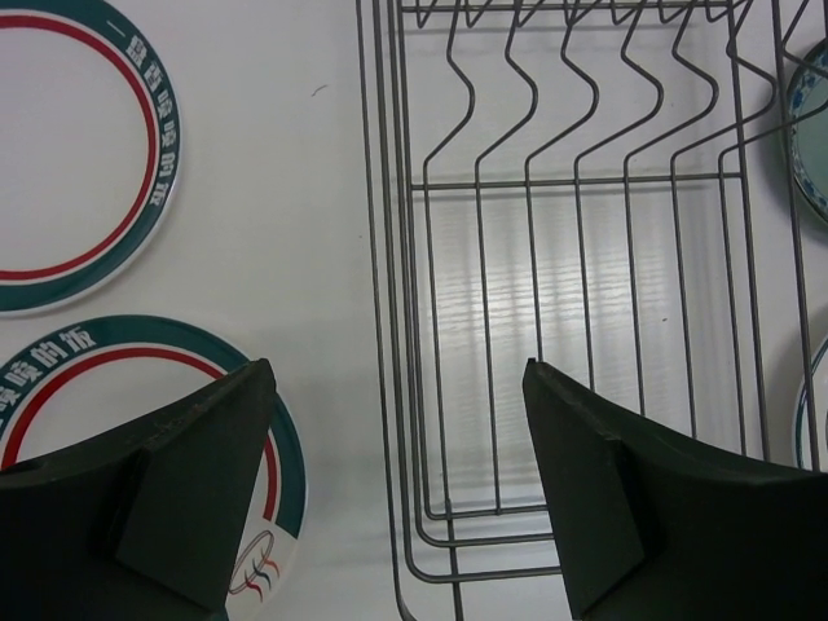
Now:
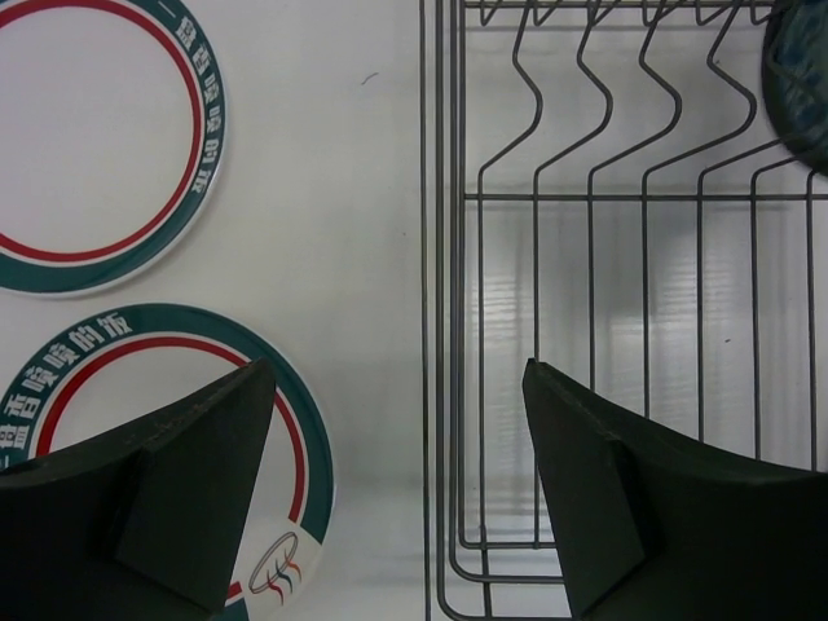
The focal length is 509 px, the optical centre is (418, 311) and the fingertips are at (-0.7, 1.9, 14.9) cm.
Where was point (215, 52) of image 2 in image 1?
[167, 69]
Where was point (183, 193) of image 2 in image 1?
[141, 206]
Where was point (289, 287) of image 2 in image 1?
[252, 293]
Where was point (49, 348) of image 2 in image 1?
[11, 366]
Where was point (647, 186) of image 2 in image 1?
[579, 171]
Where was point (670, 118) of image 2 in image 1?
[590, 104]
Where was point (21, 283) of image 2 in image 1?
out of view
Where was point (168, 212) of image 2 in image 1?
[127, 226]
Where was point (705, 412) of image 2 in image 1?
[645, 388]
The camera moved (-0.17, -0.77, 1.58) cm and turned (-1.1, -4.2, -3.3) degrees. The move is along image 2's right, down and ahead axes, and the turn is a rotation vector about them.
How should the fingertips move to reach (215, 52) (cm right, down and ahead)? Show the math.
Match in image 1: (167, 69)
Lens distortion: small
Without the rotation = (167, 69) rotated by (1.1, 4.2, 3.3) degrees = (224, 52)
Parallax in x = 224 - 215 = 9 px, too small to triangulate
Estimated depth: about 29.9 cm
Right of the camera: about -12.1 cm
Down from the camera: about -15.4 cm
Offset = (right, down, depth) - fingertips = (-12.1, -15.4, 29.9) - (-0.7, 1.9, 14.9) = (-11.4, -17.3, 15.0) cm
Between the fingers? no
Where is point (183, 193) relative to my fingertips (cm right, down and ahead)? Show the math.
Match in image 1: (141, 206)
Lens distortion: small, but the shift is too small to rely on once the turn is undone
Estimated depth: about 29.4 cm
Right of the camera: about -13.7 cm
Down from the camera: about -6.9 cm
Offset = (right, down, depth) - fingertips = (-13.7, -6.9, 29.4) - (-0.7, 1.9, 14.9) = (-13.0, -8.8, 14.5) cm
Between the fingers? no
